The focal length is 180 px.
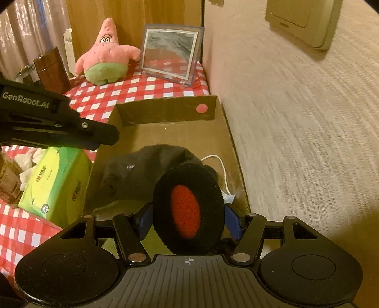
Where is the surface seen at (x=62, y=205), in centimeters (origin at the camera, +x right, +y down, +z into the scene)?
(-18.5, 6.1, 20.9)

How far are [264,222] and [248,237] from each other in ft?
0.065

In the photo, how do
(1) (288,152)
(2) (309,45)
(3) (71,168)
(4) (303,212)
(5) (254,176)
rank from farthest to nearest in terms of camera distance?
(3) (71,168), (5) (254,176), (1) (288,152), (4) (303,212), (2) (309,45)

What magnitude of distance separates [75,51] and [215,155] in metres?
0.708

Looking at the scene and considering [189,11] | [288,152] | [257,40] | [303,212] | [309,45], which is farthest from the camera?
[189,11]

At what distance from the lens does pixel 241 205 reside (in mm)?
223

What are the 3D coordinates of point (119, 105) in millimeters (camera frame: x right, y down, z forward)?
(-145, -122, 336)

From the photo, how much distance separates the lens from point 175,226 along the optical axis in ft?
0.483

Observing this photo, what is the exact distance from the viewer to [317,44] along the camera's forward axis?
6.4cm

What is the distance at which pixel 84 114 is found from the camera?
1.418ft

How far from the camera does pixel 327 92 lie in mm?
71

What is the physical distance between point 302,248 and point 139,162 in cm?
22.6

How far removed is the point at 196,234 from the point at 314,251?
0.101 metres

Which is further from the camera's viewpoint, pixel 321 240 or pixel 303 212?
pixel 303 212

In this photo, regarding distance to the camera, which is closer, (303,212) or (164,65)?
(303,212)

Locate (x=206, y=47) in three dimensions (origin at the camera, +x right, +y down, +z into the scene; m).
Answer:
(0.057, -0.380, 0.490)

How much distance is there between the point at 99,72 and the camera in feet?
1.530

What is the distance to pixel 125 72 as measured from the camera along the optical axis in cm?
51.8

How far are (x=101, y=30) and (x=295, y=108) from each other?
0.678 meters

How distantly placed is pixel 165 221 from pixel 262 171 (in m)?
0.110

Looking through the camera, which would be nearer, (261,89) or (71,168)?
(261,89)

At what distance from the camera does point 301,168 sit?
106mm

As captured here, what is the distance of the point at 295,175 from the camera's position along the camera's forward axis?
0.371ft
